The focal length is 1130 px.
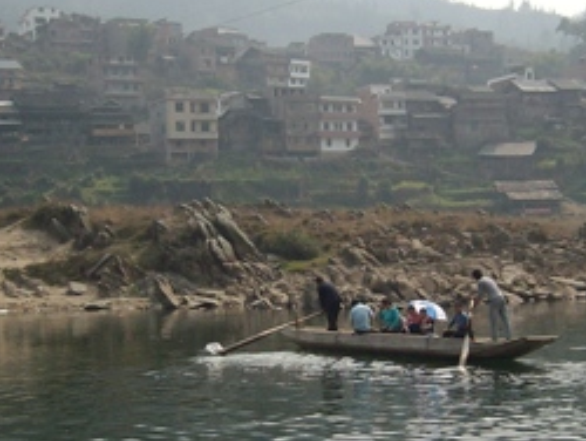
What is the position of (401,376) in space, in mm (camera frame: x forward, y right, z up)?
(27941, 2710, -3879)

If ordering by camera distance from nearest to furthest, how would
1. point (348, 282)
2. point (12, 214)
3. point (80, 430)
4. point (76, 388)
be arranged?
point (80, 430), point (76, 388), point (348, 282), point (12, 214)

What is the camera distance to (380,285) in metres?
49.5

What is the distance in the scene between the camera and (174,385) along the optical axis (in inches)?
1074

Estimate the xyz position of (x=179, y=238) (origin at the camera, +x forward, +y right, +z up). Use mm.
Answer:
(57018, -5719, -896)

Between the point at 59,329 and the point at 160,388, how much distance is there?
57.4ft

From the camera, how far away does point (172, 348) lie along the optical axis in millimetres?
35716

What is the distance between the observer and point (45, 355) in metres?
34.6

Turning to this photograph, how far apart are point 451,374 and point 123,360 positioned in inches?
404

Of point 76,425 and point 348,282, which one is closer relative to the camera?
point 76,425

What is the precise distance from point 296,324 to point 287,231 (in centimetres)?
2549

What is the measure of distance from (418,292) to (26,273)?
65.4 feet

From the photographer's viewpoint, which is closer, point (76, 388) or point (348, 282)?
point (76, 388)

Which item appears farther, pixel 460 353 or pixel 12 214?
pixel 12 214

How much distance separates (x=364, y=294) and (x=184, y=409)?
25.5m

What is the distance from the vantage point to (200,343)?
37.0 m

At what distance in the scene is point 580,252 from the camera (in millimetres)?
60637

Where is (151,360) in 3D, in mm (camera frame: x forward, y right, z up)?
(32783, -4113, -4052)

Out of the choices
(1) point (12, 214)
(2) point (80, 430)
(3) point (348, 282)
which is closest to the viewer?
(2) point (80, 430)

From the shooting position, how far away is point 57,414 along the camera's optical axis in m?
23.7

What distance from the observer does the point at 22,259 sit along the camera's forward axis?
57.7 meters

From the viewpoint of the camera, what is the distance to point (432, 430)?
20752 mm

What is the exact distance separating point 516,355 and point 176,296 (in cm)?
2660
